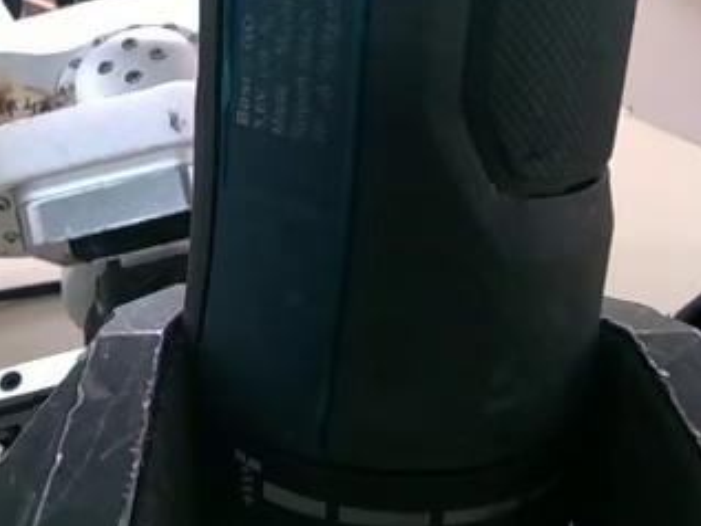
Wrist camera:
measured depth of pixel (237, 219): 70 millimetres.
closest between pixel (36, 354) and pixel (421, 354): Pixel (421, 354).
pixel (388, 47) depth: 60 millimetres.
